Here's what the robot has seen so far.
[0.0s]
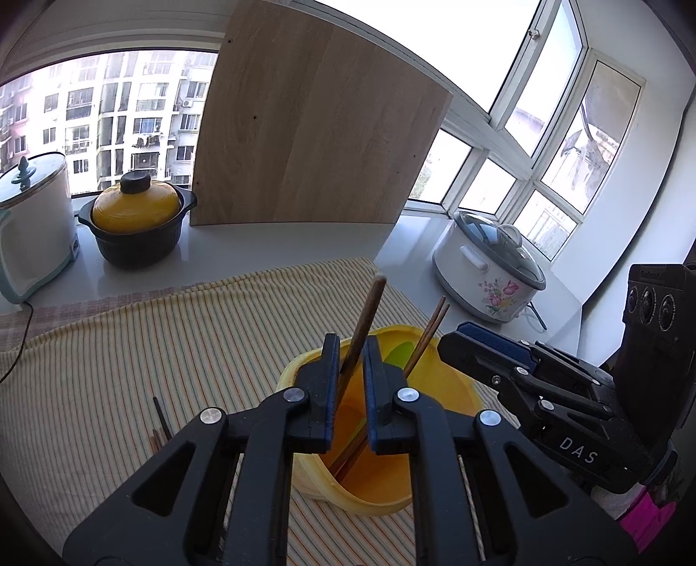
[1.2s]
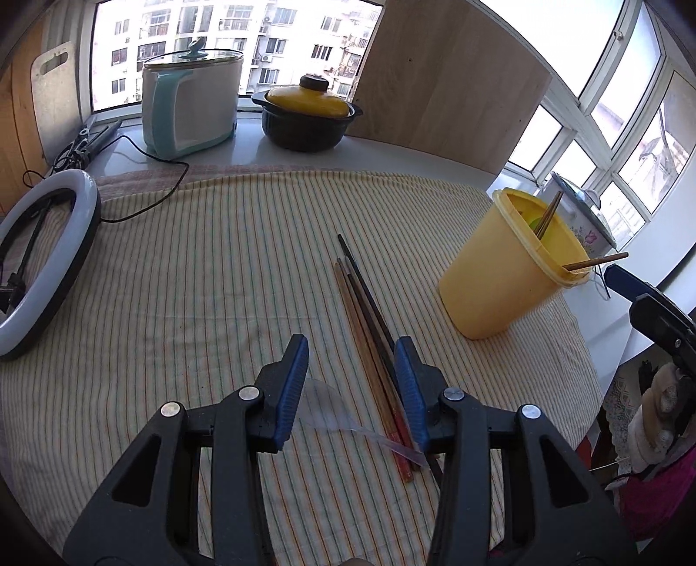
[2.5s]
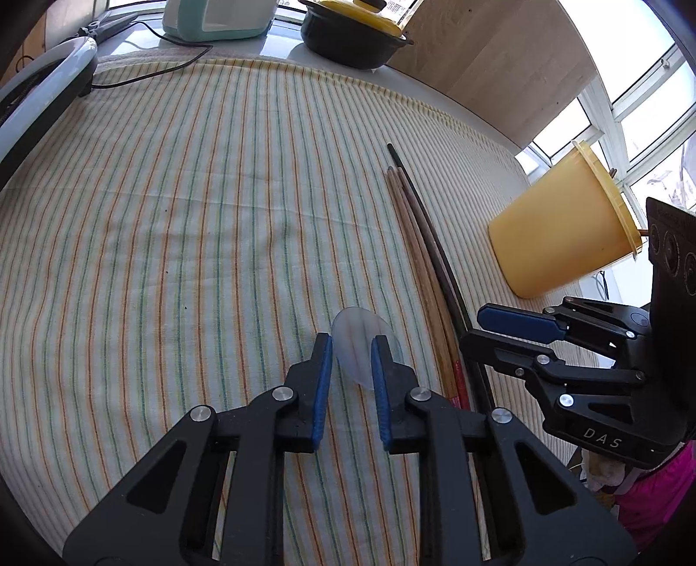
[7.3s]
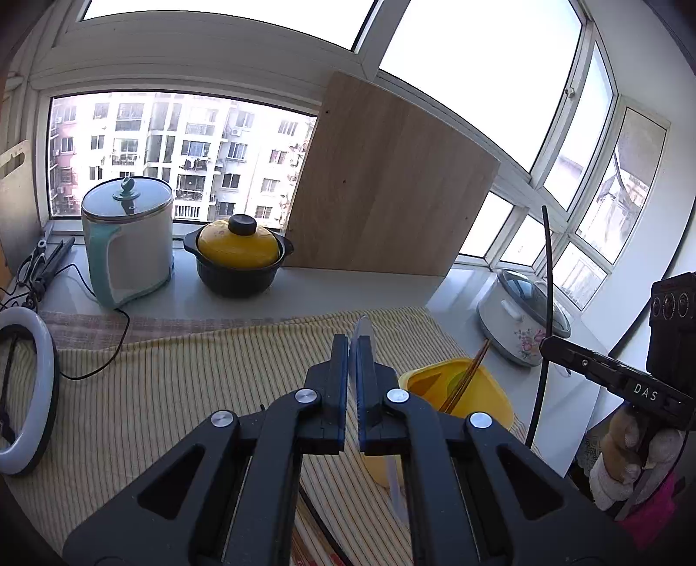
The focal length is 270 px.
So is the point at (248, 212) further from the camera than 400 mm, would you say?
yep
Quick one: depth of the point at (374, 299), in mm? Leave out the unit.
583
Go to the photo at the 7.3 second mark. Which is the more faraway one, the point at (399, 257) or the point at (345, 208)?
point at (399, 257)
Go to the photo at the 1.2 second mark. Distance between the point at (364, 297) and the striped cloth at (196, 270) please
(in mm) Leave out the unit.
167
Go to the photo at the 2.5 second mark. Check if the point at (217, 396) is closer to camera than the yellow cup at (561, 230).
yep
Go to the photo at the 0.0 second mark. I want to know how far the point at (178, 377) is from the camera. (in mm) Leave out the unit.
228
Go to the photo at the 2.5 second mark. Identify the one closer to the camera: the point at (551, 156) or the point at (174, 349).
point at (174, 349)
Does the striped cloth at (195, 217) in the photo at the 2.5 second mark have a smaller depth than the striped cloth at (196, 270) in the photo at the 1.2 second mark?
yep
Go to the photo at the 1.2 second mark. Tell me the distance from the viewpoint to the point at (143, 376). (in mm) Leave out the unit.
153
